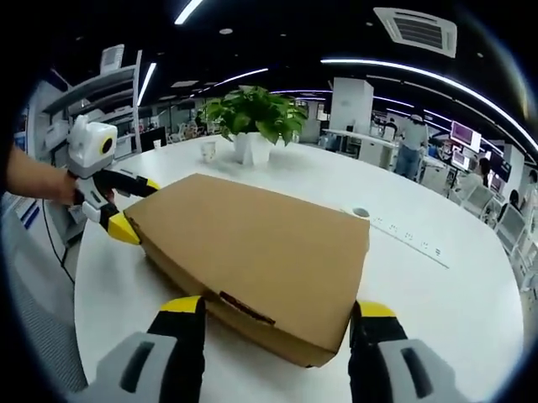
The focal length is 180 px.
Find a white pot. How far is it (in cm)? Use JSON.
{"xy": [253, 147], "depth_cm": 60.7}
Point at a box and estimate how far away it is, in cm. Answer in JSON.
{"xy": [273, 259], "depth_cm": 12.5}
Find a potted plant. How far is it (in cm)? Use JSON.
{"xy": [258, 117], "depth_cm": 52.5}
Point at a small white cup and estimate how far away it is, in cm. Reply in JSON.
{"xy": [208, 149], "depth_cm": 65.6}
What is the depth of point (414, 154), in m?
1.815
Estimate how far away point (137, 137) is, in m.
1.349
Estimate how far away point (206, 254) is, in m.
0.126
